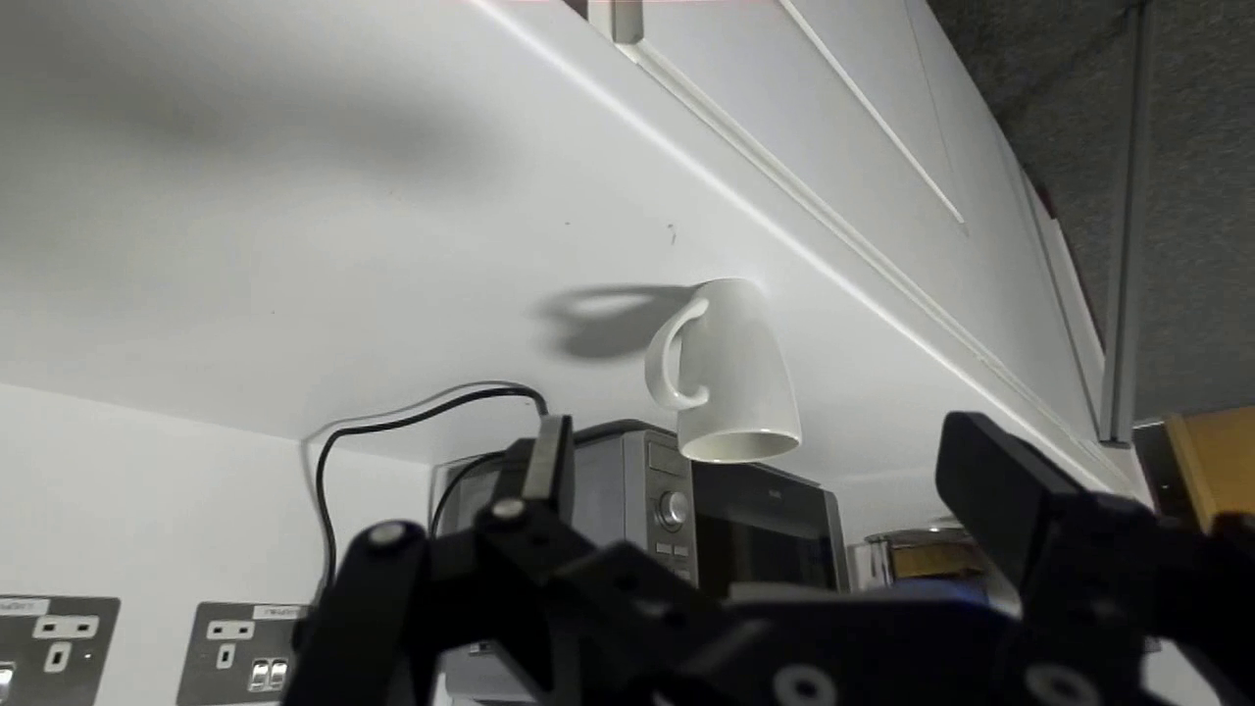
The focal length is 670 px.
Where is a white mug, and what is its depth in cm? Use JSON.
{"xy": [738, 428], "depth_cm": 36.6}
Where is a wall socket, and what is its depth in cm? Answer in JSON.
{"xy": [241, 658], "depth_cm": 62.4}
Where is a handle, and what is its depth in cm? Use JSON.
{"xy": [669, 398], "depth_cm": 36.4}
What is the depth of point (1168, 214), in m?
1.923
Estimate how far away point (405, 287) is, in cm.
41.7
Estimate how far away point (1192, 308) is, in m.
2.457
